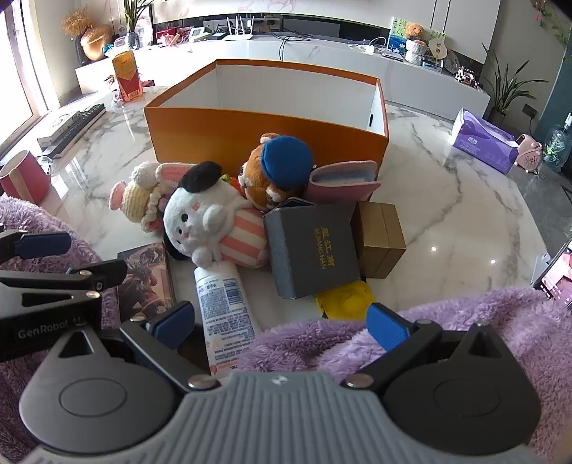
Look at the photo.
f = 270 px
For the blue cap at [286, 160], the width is 0.042 m.
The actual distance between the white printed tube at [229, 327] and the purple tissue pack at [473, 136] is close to 0.560 m.
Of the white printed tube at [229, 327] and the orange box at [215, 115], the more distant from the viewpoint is the orange box.
